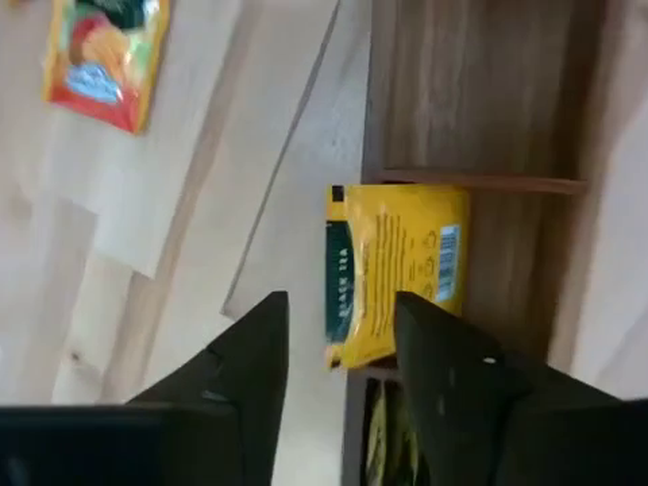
For a straight-on approach to the tray located at (488, 93), shift the end effector 64 millimetres to the right and 50 millimetres up.
The TCP must translate sideways to align with the yellow tea sachet located at (398, 270), by 23 millimetres to the right.
The forward distance from the fingertips along the tool axis to the tray located at (488, 93) is 96 millimetres.
